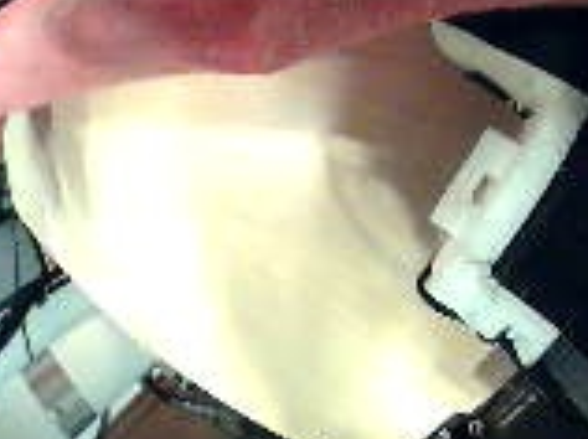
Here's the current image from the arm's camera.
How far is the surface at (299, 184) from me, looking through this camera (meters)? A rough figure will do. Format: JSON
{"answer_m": 0.09}
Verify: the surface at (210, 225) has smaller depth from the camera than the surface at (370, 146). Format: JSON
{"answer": false}
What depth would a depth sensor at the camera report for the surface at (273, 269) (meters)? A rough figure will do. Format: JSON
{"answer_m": 0.11}
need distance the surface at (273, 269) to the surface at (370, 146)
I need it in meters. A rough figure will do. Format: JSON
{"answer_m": 0.06}
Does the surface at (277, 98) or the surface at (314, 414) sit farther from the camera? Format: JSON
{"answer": "surface at (314, 414)"}
